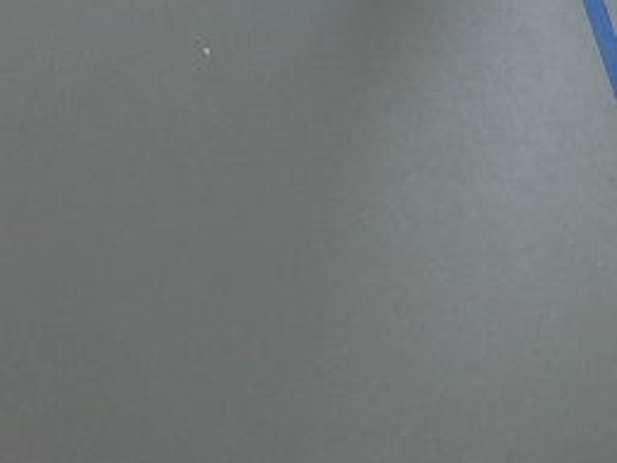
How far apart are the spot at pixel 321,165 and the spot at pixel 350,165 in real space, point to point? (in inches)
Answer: My estimate is 0.5 inches.
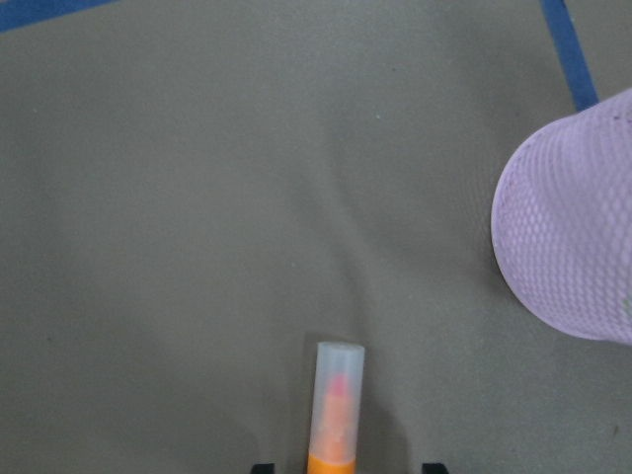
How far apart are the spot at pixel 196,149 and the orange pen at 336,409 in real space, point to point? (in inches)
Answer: My estimate is 3.9 inches.
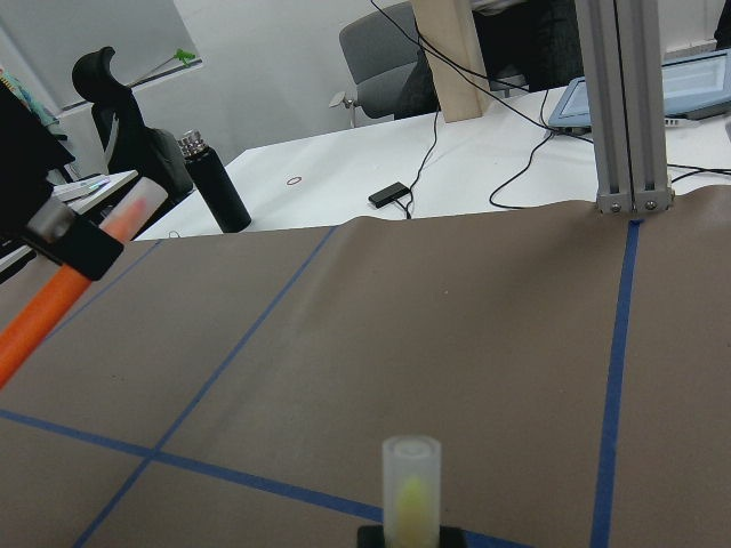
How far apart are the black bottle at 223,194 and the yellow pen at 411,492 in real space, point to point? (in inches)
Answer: My estimate is 41.5 inches.
